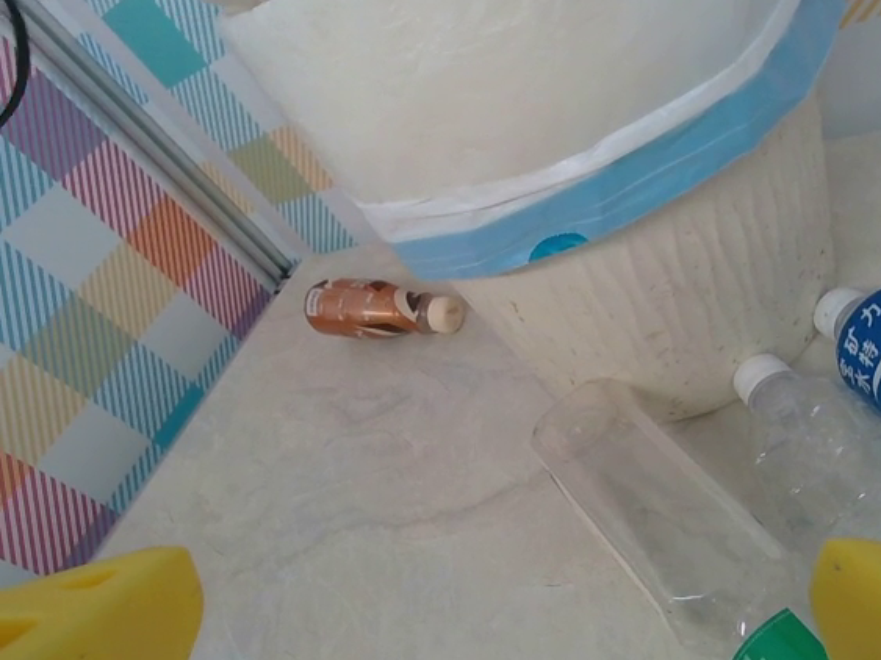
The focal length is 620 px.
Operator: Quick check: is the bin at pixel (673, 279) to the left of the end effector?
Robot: No.
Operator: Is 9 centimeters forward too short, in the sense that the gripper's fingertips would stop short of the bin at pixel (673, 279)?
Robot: Yes.
